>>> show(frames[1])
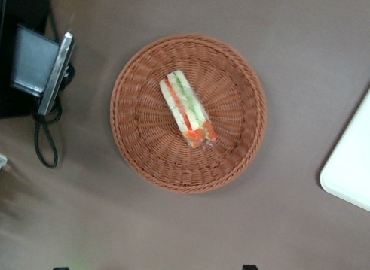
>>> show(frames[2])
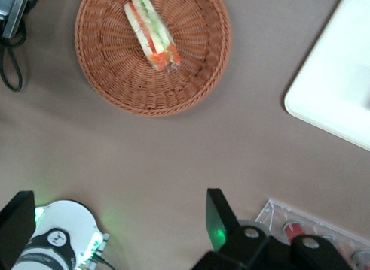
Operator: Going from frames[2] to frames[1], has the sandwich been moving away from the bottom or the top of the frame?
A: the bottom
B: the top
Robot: B
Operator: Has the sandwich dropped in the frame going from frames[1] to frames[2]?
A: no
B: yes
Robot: A
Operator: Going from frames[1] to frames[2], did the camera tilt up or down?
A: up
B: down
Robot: B
